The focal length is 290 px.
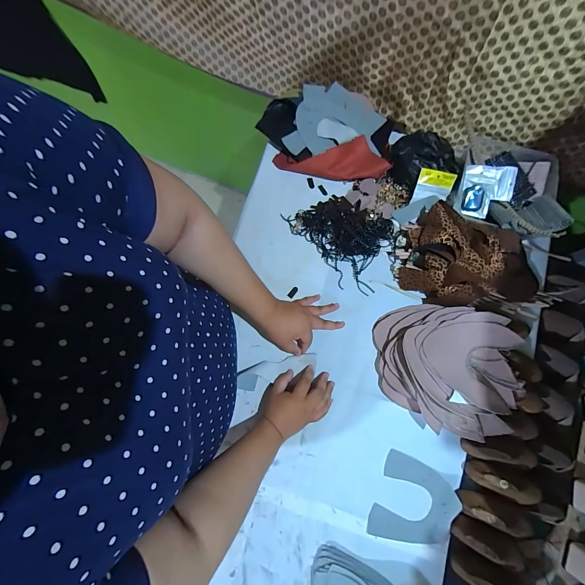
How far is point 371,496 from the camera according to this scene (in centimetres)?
55.1

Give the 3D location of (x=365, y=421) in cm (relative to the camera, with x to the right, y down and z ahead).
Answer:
(14.8, 26.2, 58.1)

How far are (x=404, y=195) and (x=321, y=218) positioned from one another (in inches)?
7.74

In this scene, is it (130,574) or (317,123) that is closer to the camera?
(130,574)

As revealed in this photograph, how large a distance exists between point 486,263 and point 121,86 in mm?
1439

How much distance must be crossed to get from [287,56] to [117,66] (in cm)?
77.6

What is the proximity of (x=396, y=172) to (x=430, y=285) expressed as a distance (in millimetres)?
268

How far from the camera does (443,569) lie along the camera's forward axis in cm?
52.7

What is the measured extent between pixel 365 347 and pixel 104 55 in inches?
53.62

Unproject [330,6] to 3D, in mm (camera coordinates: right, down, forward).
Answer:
(78, -585, 585)

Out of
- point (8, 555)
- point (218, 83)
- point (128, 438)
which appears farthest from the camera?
point (218, 83)

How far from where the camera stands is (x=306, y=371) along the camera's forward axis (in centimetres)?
56.9

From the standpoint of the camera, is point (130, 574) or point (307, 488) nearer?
point (130, 574)

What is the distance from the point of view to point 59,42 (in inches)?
39.68

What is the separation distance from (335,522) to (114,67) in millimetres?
1581

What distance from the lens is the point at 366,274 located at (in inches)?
25.12

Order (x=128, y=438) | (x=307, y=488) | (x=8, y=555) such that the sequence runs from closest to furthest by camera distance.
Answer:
(x=8, y=555) → (x=128, y=438) → (x=307, y=488)

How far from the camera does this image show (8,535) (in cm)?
15.5

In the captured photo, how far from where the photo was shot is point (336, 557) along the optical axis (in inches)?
20.59

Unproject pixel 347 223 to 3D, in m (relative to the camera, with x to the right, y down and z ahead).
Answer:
(0.123, -0.153, 0.637)

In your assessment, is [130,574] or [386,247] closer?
[130,574]

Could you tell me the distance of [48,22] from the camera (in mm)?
953

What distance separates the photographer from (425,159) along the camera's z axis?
60.5cm
